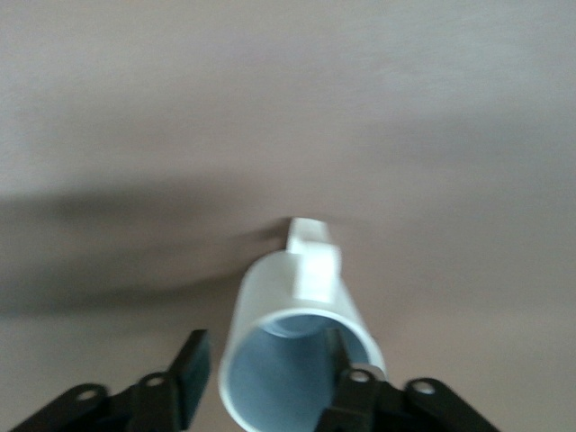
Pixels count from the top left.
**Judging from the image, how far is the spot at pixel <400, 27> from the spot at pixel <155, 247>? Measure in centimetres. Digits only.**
21.6

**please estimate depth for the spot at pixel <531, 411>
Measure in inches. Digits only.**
11.5

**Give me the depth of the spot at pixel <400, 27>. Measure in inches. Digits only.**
8.5

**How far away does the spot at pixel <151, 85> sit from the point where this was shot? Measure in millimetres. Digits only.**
217

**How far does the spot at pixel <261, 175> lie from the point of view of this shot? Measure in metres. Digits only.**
0.235

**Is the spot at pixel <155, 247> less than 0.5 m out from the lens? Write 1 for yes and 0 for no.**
1

